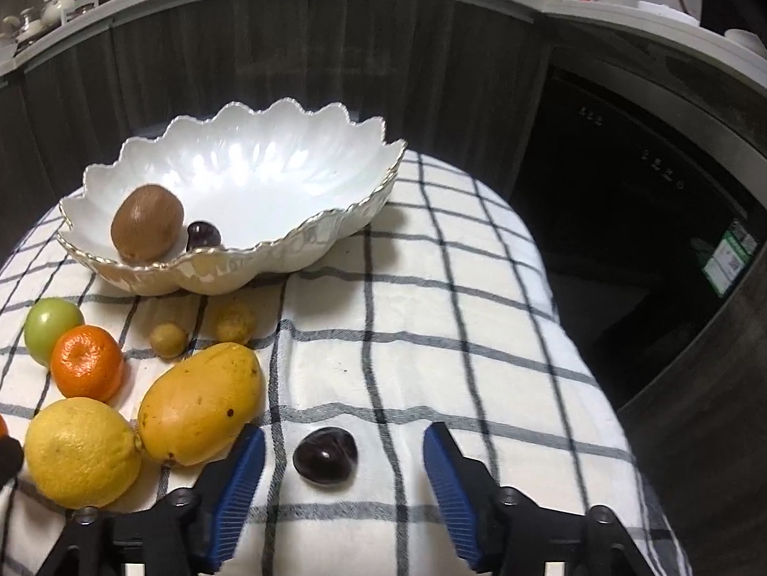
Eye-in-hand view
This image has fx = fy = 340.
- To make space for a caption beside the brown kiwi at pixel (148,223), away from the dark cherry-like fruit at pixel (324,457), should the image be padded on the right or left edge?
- Left
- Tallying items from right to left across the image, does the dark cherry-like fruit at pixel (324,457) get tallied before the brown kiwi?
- Yes
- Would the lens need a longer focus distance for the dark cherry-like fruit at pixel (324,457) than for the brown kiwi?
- No
